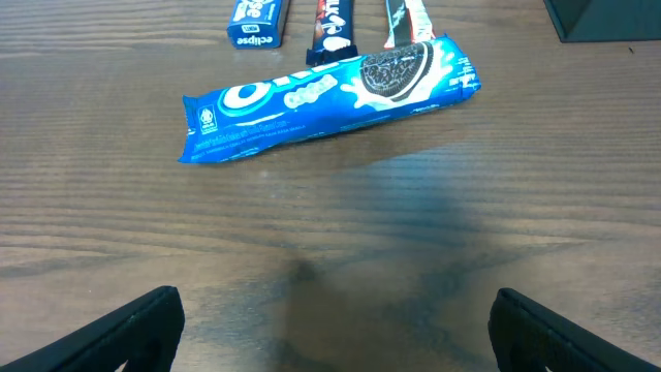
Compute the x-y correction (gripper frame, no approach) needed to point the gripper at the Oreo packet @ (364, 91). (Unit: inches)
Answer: Move 0.7in right and 1.4in up.
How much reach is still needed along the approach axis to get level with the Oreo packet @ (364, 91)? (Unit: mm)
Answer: About 127mm, forward only.
